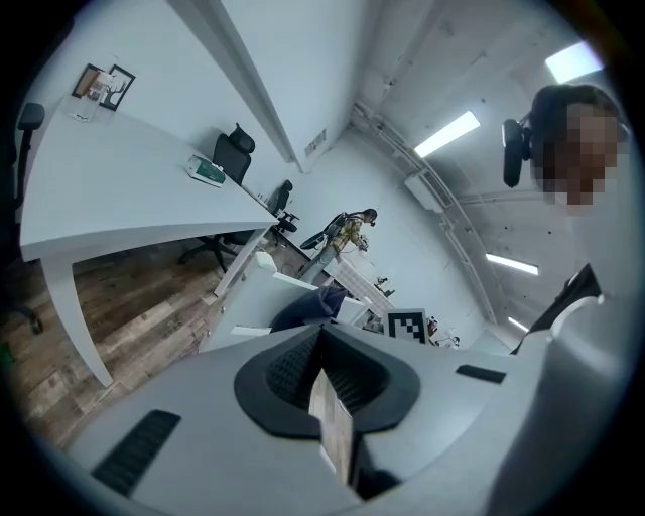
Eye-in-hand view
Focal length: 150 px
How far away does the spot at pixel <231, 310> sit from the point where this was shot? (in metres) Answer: Estimated at 0.168 metres.
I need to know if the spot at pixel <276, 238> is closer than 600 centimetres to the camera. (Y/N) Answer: Y
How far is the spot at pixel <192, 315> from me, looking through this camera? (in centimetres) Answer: Looks like 70.3 centimetres.
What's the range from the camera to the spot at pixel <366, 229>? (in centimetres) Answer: Maybe 311.1 centimetres.
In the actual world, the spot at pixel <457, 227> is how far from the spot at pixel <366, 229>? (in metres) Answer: The distance is about 2.164 metres.
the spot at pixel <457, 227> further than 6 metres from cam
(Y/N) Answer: N
